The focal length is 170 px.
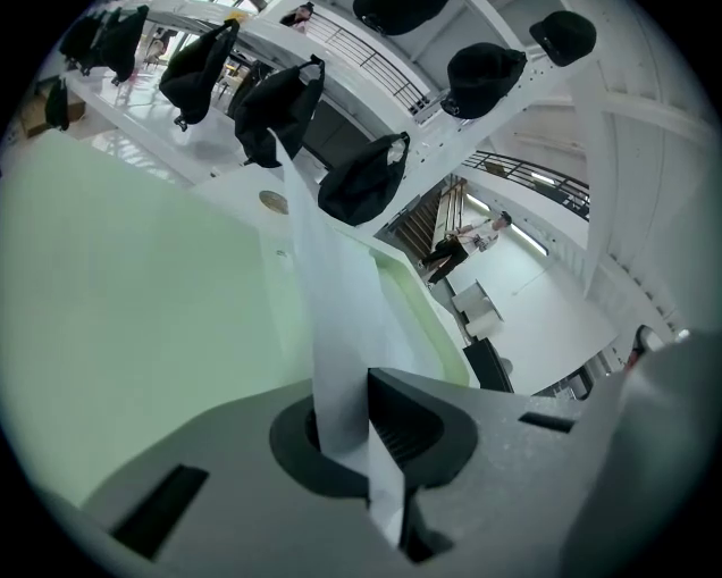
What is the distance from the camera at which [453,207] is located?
12.533 ft

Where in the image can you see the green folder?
[134, 294]

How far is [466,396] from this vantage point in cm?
6.2

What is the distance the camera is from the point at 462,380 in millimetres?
238

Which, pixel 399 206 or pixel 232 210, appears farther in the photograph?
pixel 399 206

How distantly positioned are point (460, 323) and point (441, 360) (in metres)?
3.449

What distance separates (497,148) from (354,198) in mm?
6851

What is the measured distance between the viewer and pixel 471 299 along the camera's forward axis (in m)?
3.296

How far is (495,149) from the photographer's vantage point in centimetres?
359.4

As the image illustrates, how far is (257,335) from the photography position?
114 mm

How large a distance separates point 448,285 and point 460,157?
4.032 m

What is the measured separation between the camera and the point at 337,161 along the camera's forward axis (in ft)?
2.694

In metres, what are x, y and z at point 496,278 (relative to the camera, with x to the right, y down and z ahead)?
(3.081, -0.222, 3.284)

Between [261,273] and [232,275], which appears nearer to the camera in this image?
[232,275]

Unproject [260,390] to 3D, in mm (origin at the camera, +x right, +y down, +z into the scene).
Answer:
(-67, 67, 95)

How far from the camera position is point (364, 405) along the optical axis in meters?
0.095

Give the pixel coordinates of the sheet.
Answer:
(328, 328)

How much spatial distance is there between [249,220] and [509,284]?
14.481 feet

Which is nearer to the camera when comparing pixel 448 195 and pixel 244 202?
pixel 244 202
